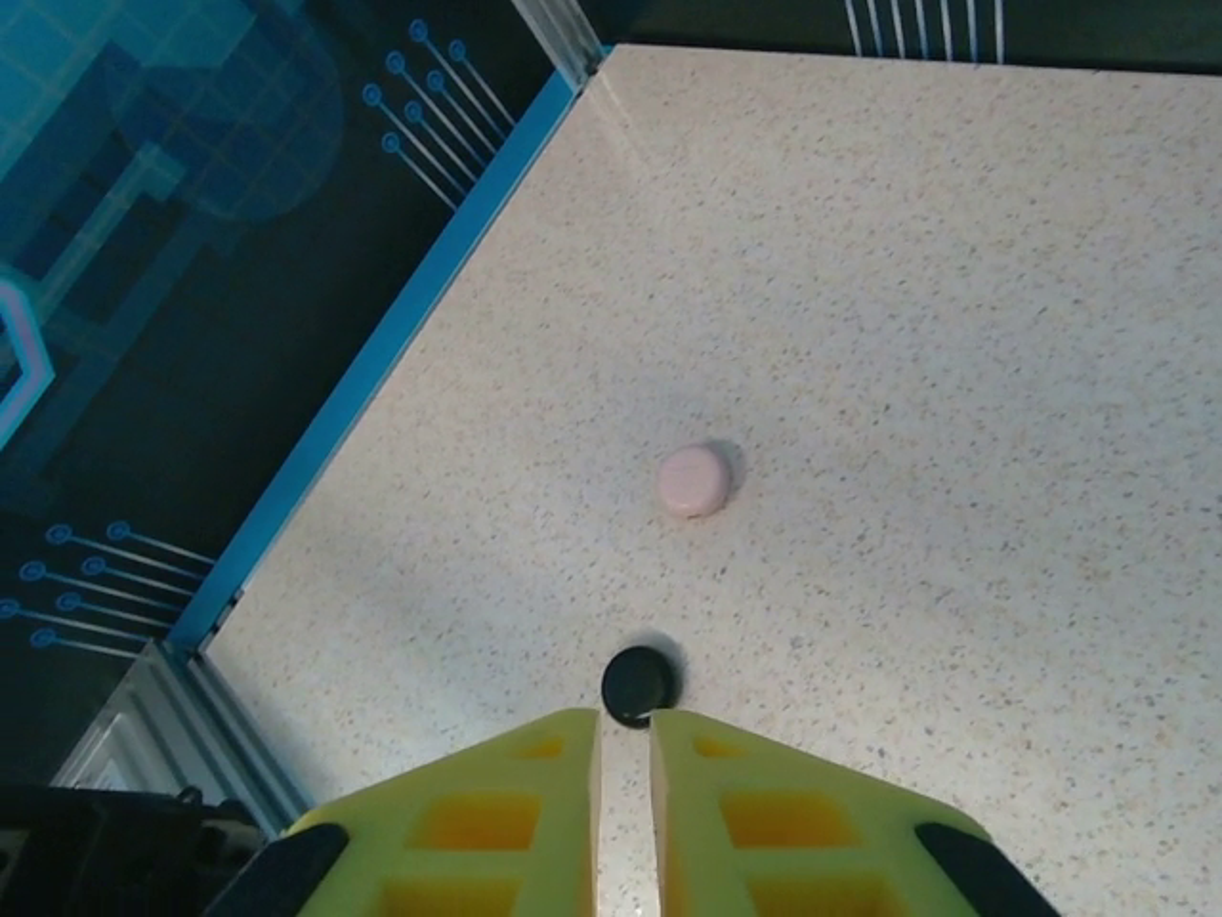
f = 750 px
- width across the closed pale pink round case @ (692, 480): 1.9in
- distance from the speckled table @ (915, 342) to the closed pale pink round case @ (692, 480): 6.5in
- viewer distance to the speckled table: 18.4in
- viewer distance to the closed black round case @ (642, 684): 17.4in
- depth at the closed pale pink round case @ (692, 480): 18.9in
